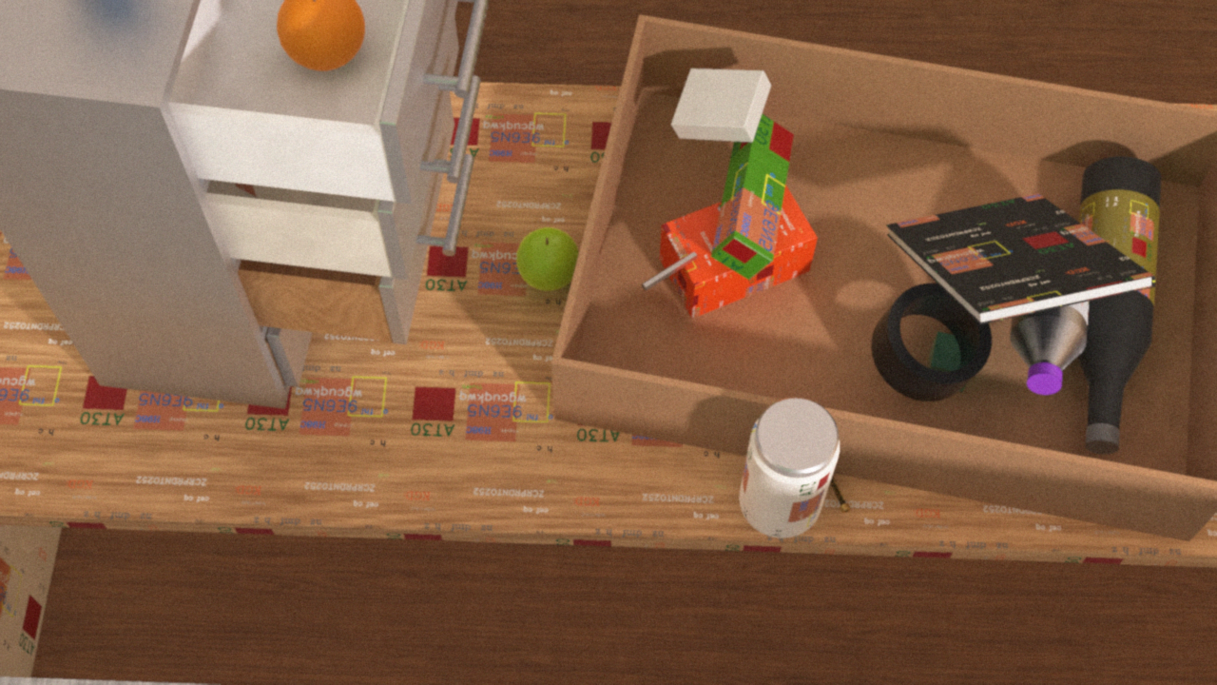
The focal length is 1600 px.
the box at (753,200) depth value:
5.0 feet
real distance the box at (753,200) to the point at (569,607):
3.5 feet
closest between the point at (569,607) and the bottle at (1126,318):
The bottle at (1126,318)
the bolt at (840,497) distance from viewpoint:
4.9 feet
